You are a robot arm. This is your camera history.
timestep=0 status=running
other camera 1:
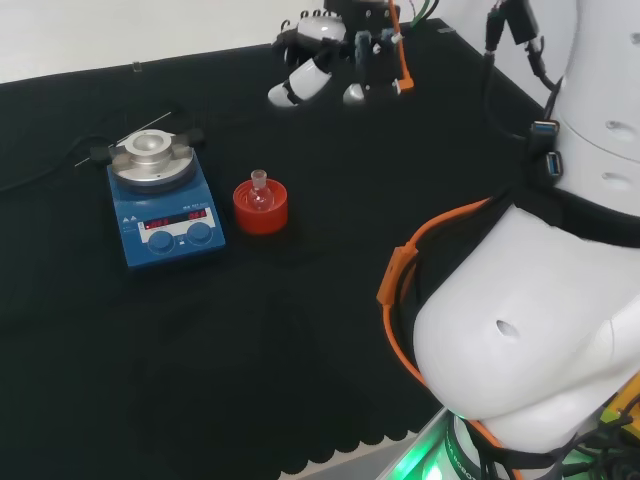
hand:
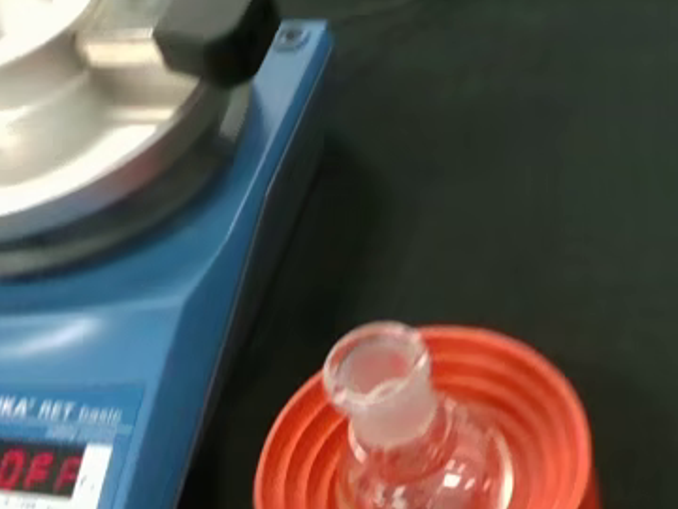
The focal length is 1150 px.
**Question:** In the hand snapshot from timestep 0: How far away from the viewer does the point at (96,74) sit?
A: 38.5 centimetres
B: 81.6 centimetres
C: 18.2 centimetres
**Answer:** A: 38.5 centimetres

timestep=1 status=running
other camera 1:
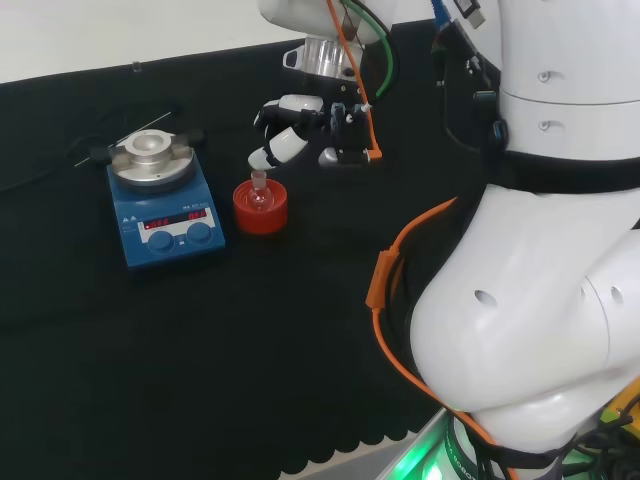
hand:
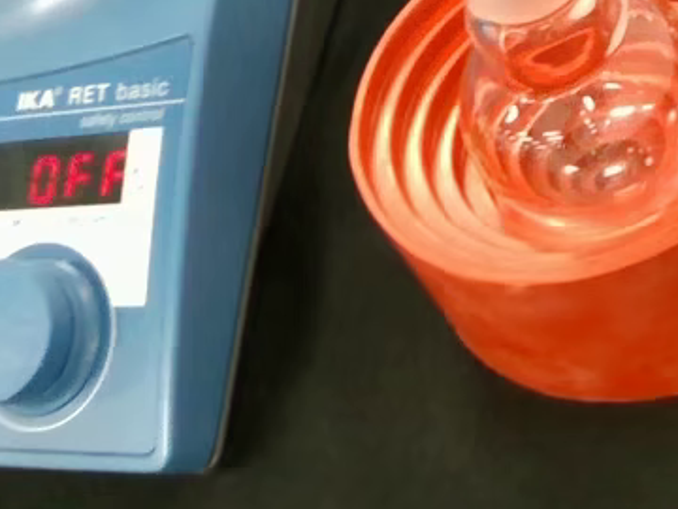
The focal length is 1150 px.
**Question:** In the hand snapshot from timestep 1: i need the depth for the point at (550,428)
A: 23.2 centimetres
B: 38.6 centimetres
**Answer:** A: 23.2 centimetres

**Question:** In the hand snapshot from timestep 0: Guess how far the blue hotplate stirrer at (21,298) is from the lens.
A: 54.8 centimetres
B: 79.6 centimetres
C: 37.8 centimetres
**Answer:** C: 37.8 centimetres

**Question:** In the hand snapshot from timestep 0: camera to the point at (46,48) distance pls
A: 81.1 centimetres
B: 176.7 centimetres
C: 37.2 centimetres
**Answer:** C: 37.2 centimetres

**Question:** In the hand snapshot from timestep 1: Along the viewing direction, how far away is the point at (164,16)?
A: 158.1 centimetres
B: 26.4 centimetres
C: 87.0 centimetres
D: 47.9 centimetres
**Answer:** B: 26.4 centimetres

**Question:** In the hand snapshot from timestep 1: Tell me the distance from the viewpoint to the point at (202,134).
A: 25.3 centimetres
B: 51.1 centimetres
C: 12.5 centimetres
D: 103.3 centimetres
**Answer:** A: 25.3 centimetres

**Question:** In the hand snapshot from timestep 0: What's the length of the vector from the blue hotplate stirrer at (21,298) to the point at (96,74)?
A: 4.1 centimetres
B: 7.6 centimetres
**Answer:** B: 7.6 centimetres

